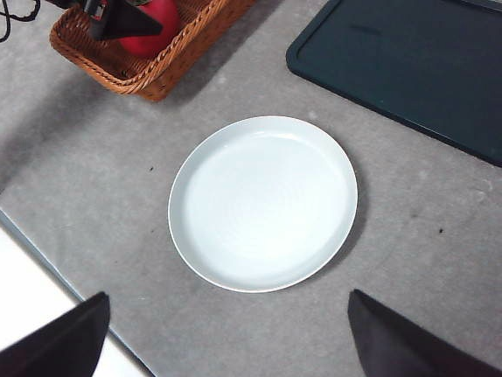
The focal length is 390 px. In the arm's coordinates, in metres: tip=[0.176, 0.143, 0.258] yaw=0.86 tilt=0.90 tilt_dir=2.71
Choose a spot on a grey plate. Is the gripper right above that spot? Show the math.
Grey plate: pixel (263, 201)
Spot straight below the gripper: (320, 374)
Error right in the picture ≈ -0.039 m
Error up in the picture ≈ 0.158 m
Picture right, in the arm's axes = (cos(yaw), sin(yaw)) = (cos(0.86), sin(0.86)) = (0.652, 0.758)
Picture up, in the arm's axes = (-sin(yaw), cos(yaw)) = (-0.758, 0.652)
Move = error right × picture right + error up × picture up = -0.039 × (0.652, 0.758) + 0.158 × (-0.758, 0.652) = (-0.145, 0.073) m
Target = tip + move = (0.176, 0.143) + (-0.145, 0.073) = (0.031, 0.216) m
Length of the move = √((-0.145)² + 0.073²) = 0.162 m
Lined up (within 0.02 m)? 0.162 ≥ 0.02, so no
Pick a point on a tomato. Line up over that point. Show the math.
Tomato: pixel (162, 21)
Spot straight below the gripper: (320, 374)
Error right in the picture ≈ -0.139 m
Error up in the picture ≈ 0.381 m
Picture right, in the arm's axes = (cos(yaw), sin(yaw)) = (cos(0.86), sin(0.86)) = (0.652, 0.758)
Picture up, in the arm's axes = (-sin(yaw), cos(yaw)) = (-0.758, 0.652)
Move = error right × picture right + error up × picture up = -0.139 × (0.652, 0.758) + 0.381 × (-0.758, 0.652) = (-0.379, 0.143) m
Target = tip + move = (0.176, 0.143) + (-0.379, 0.143) = (-0.203, 0.286) m
Length of the move = √((-0.379)² + 0.143²) = 0.405 m
Lined up before moving (within 0.02 m)? 0.405 ≥ 0.02, so no
